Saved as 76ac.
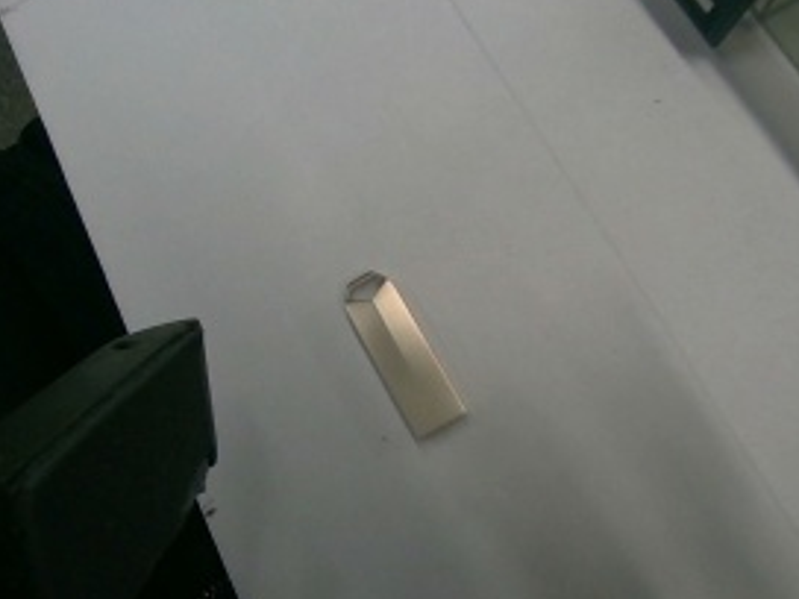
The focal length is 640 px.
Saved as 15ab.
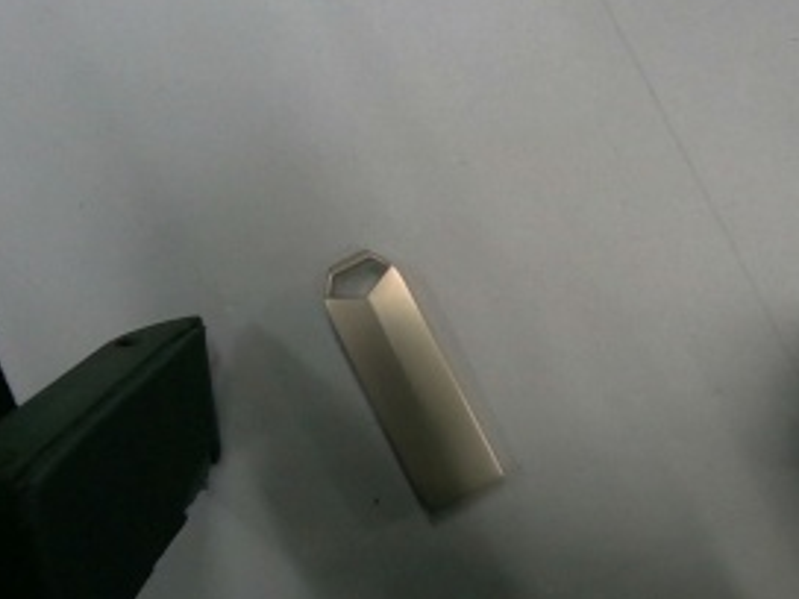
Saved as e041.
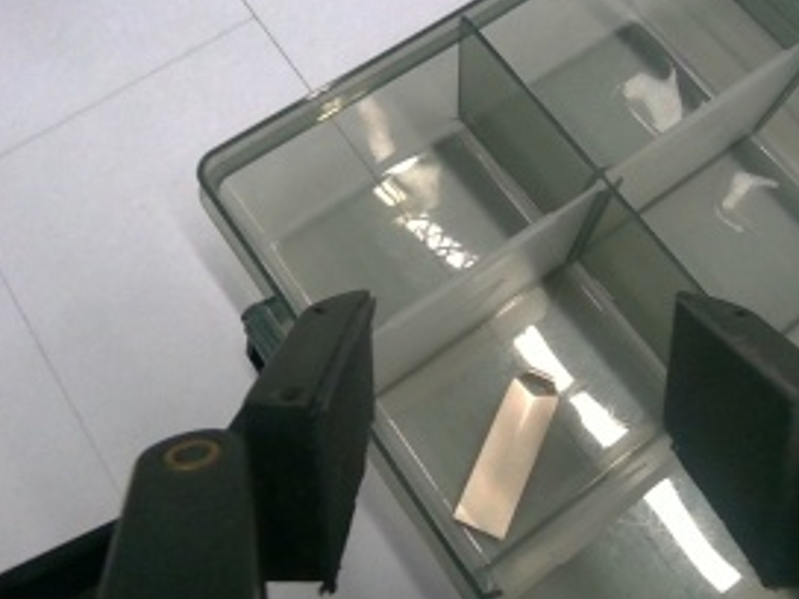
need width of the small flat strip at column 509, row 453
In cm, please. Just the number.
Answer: 1.2
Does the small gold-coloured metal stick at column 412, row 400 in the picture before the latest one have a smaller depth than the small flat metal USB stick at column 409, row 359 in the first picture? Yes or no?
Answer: Yes.
